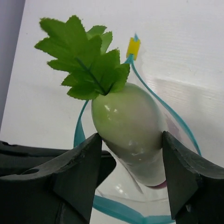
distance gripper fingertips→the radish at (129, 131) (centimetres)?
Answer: 2.3
